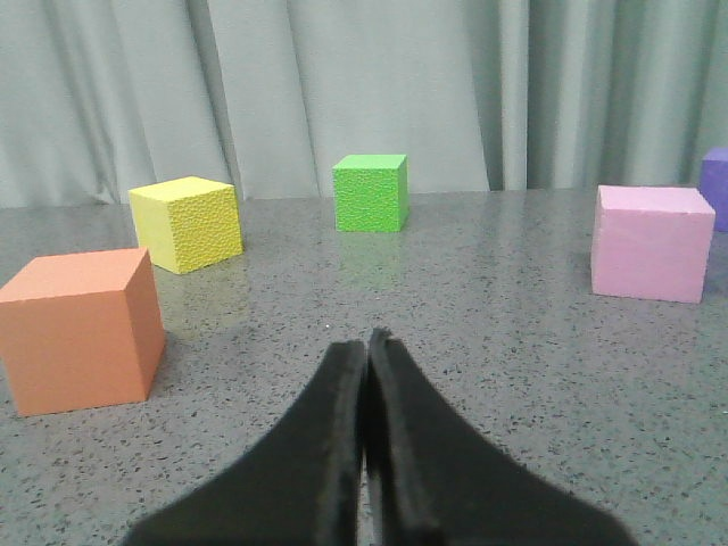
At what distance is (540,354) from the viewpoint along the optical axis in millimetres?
307

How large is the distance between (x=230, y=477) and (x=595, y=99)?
0.661 m

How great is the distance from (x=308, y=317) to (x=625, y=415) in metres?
0.190

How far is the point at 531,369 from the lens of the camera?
294 mm

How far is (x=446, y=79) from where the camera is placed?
23.60 inches

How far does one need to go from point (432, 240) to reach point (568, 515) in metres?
0.432

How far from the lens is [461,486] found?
0.066 metres

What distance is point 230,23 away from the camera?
57.3 centimetres

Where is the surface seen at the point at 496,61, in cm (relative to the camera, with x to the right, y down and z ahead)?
(14.4, -20.4, 61.5)

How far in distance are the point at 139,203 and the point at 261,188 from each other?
20.7 cm

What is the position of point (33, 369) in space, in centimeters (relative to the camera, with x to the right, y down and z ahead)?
(-15.7, 5.8, 26.7)

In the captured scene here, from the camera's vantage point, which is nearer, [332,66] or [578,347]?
[578,347]

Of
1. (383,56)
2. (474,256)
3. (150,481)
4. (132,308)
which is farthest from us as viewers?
(383,56)

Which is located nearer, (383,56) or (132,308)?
(132,308)

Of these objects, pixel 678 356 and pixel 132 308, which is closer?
pixel 132 308

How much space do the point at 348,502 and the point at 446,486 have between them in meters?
0.015

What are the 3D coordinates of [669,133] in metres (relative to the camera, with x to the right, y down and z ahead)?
(0.336, -0.126, 0.621)

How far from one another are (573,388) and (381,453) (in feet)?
0.702

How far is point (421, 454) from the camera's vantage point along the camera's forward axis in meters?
0.073

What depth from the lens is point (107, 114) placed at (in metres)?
0.636

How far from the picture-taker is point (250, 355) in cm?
32.1

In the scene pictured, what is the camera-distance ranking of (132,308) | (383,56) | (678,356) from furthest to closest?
(383,56), (678,356), (132,308)

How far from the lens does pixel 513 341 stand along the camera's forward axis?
0.321 metres
